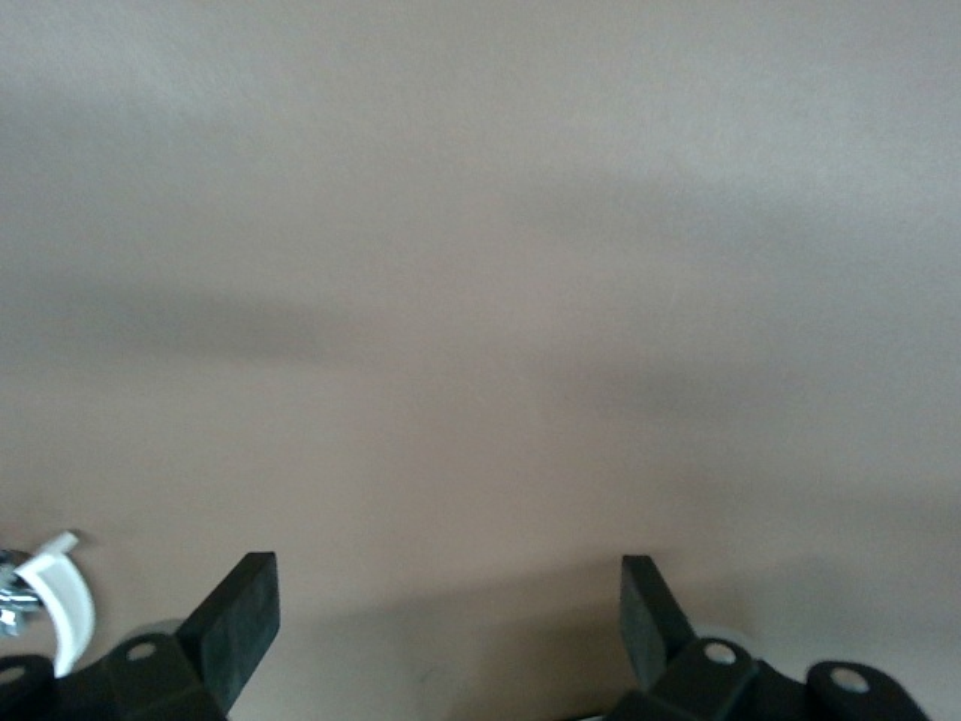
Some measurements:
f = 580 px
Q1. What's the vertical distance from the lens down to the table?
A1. 33.4 cm

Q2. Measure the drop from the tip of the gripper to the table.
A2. 20.3 cm

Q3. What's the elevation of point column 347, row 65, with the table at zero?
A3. 0.0 cm

